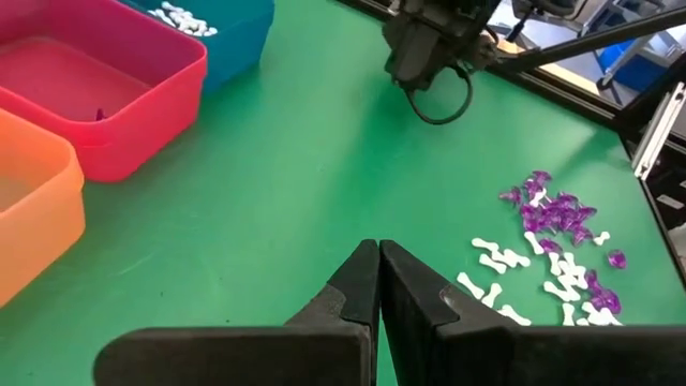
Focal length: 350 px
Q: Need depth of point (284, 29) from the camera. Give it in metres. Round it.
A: 0.50 metres or so.
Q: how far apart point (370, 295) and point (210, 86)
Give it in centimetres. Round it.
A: The distance is about 35 centimetres.
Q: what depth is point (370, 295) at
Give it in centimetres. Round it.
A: Looks like 7 centimetres.
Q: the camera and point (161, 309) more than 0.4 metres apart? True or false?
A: False.
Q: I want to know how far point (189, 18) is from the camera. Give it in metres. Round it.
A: Close to 0.41 metres.
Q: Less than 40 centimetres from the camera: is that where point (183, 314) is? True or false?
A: True.
